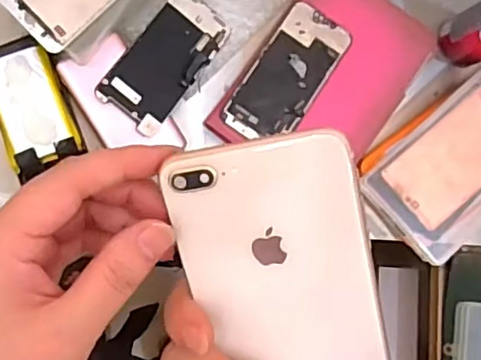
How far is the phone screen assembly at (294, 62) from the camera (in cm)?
57.0
